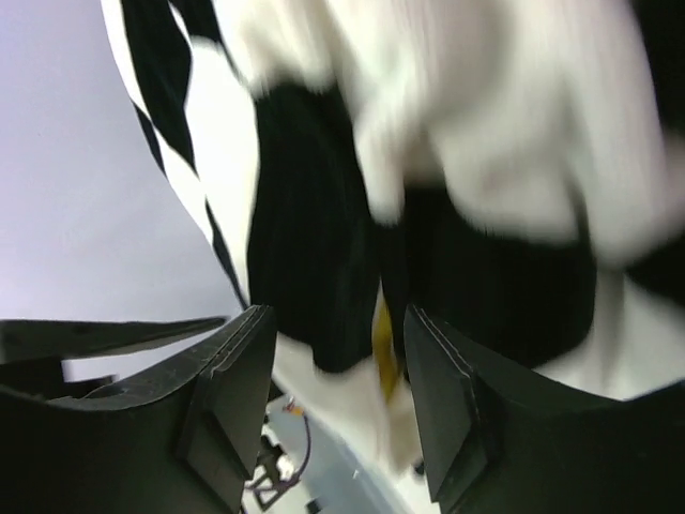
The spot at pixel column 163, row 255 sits 79.4 cm from the camera.
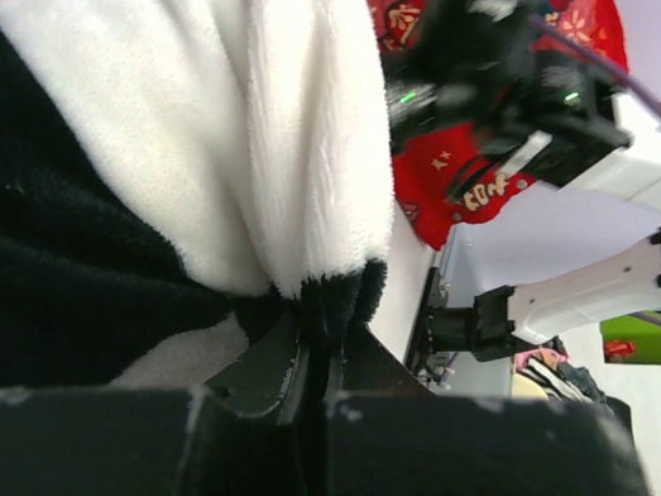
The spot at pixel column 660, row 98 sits 65.5 cm from the camera.
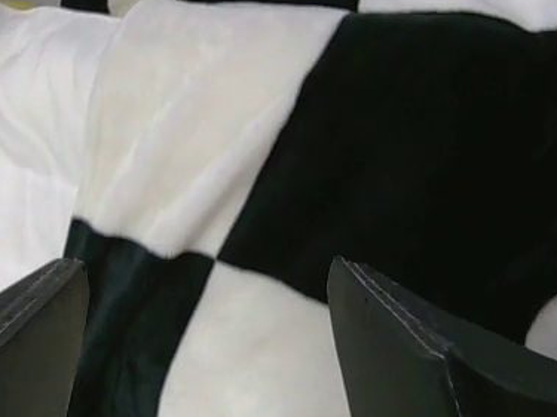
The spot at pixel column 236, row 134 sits 26.6 cm from the camera.
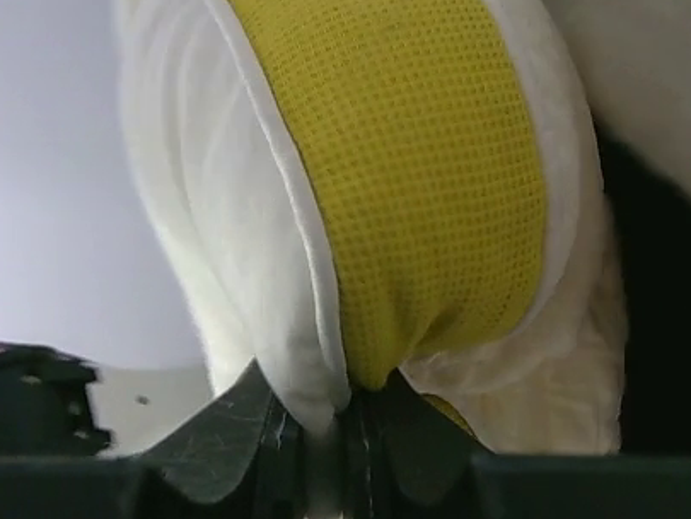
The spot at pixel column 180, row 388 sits 50.1 cm from the camera.
